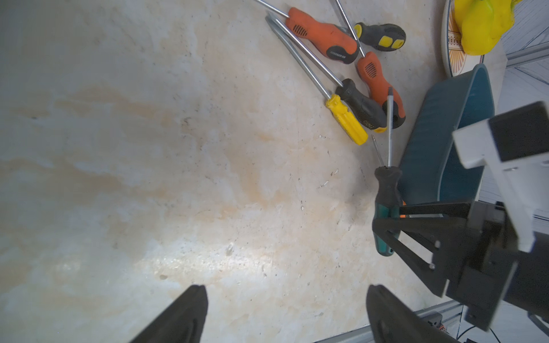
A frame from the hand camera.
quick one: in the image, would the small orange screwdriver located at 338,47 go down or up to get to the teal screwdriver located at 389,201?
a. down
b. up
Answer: a
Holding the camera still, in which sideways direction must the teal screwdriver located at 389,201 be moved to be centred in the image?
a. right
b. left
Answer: b
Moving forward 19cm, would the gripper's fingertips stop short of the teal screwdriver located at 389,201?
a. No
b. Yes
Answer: a
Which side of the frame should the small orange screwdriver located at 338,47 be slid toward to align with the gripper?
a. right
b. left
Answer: b
